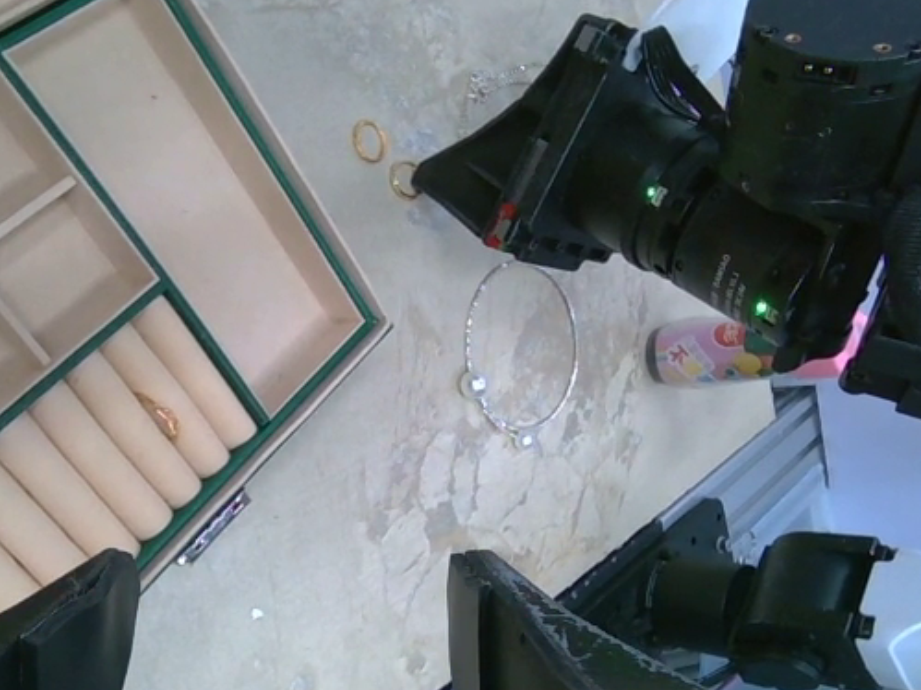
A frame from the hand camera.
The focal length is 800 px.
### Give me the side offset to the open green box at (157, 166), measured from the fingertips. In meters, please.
left: 0.060 m

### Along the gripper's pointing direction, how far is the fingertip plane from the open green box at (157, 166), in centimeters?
~18.5 cm

